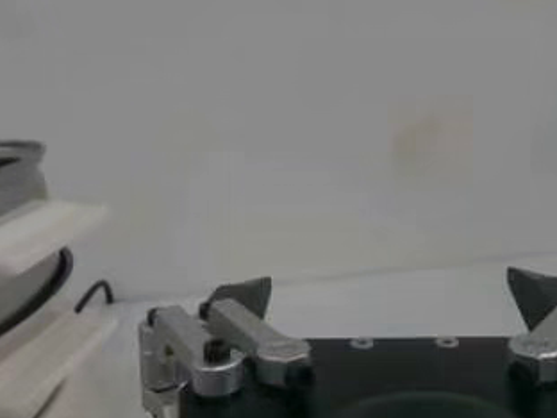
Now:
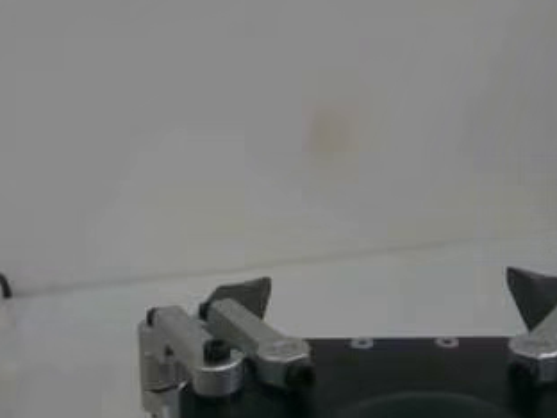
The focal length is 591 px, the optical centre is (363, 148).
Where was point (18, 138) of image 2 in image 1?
[122, 153]
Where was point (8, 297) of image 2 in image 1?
[110, 302]
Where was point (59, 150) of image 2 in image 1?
[159, 164]
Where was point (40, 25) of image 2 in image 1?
[141, 47]
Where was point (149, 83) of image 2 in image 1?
[241, 98]
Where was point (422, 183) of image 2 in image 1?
[508, 193]
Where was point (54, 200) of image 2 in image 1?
[154, 212]
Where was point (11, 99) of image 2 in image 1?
[115, 116]
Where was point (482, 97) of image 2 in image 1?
out of view
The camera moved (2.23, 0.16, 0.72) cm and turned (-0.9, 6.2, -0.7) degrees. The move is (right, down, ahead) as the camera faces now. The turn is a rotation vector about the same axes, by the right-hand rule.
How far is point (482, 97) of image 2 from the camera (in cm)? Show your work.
In image 1: out of view, so can't triangulate
Depth ≈ 63.7 cm
